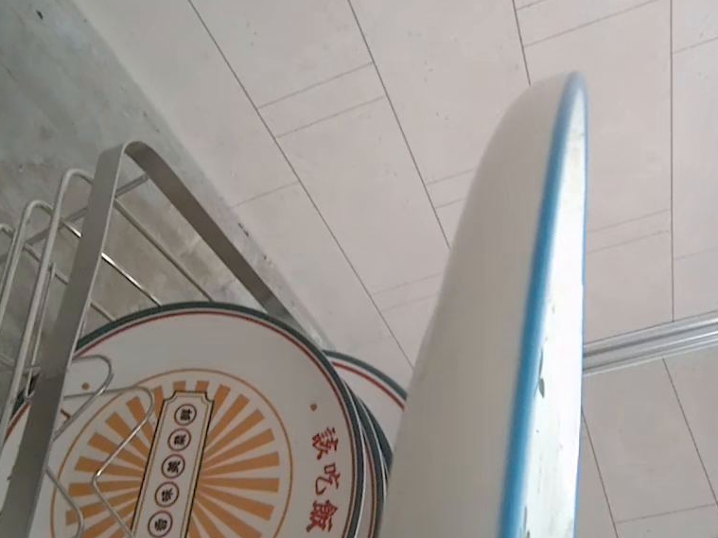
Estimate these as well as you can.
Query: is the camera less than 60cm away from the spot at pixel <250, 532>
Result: Yes
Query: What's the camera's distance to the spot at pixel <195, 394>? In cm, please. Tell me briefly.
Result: Depth: 32.8cm.
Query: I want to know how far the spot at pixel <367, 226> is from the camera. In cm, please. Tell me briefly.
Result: Somewhere near 73.6cm.
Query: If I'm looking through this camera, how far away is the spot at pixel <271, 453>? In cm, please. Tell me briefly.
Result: It's about 31.1cm away.
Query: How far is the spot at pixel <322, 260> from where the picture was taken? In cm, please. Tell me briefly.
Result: It's roughly 77.1cm from the lens.
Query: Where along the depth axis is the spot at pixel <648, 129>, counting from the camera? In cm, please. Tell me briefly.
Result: 63.8cm.
